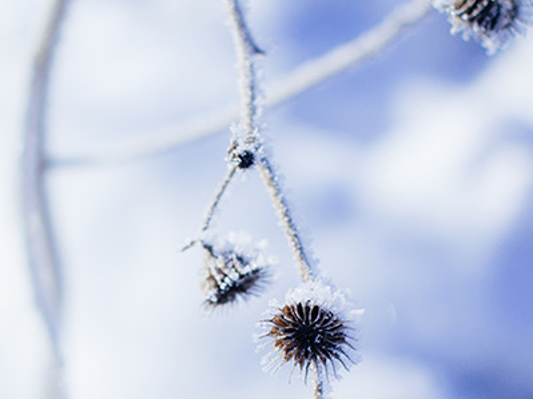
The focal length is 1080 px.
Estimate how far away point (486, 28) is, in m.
0.31
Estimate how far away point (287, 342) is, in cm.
26.4
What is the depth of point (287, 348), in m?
0.27
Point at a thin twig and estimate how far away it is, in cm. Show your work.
Location: (285, 218)
Edge pixels: (261, 156), (310, 279)
Apparent size = √((310 − 261)² + (279 − 156)²) = 132 px
True size ≈ 3.1 cm
Distance = focal length × true size ÷ apparent size = 1080 × 3.1 ÷ 132 = 25.4 cm
